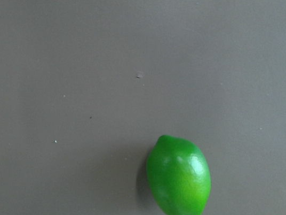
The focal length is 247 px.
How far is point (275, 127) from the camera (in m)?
0.241
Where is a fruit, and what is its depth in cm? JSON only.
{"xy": [178, 177], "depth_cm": 19.2}
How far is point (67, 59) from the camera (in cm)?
23.6
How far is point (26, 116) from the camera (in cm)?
23.7
